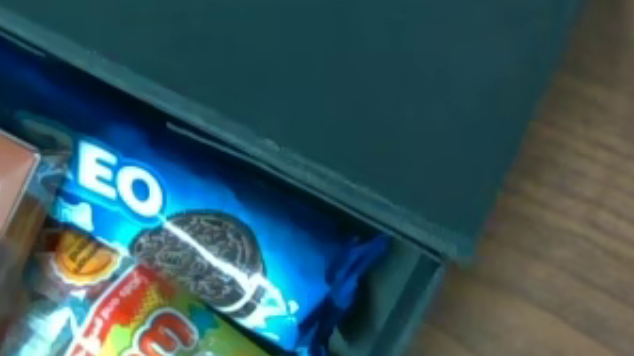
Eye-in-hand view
Input: Give me the range from the camera to the point at 295,111. Measure in m.
Output: The range from the camera to the point at 295,111 is 0.174m.
Input: I'd like to know the distance between the point at 585,24 and the point at 16,118. Measure in m.
Output: Going straight from the point at 585,24 to the point at 16,118 covers 0.192m.
Input: closer to camera: the point at 539,54 or the point at 16,118?
Output: The nearer to the camera, of the point at 539,54 and the point at 16,118, is the point at 539,54.
Input: What distance is the point at 146,295 from the camera at (m)?
Output: Relative to the camera, the point at 146,295 sits at a depth of 0.228m.
Input: camera to the point at 178,263 distance pls
Measure in m.
Output: The camera sees the point at 178,263 at a depth of 0.212m.
